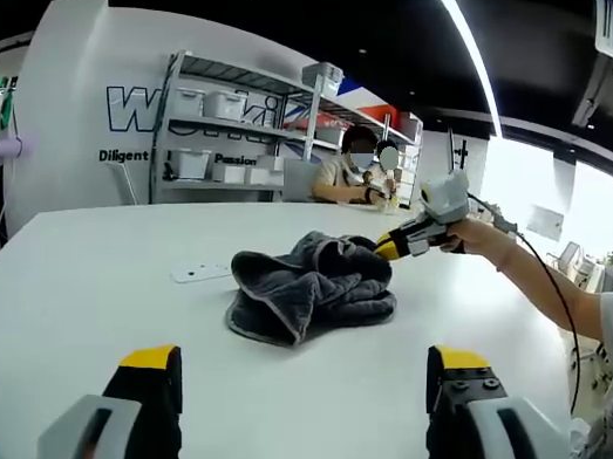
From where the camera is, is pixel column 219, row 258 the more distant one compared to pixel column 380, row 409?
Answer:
yes
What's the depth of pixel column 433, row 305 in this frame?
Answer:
approximately 0.39 metres
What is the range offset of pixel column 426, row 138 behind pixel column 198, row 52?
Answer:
approximately 3.03 metres
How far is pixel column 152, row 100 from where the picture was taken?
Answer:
approximately 1.93 metres
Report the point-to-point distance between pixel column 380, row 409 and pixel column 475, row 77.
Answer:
approximately 4.09 metres
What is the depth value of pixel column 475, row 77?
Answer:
approximately 2.48 metres
